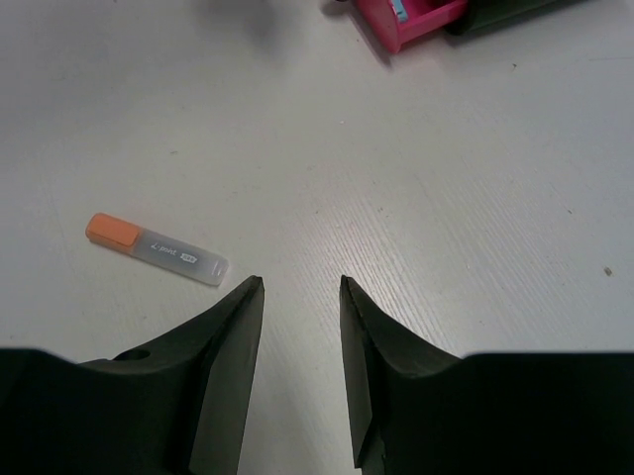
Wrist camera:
the orange cap offset from the gripper tips along pointing direction	12 cm.
the orange cap horizontal side vs hand	Left.
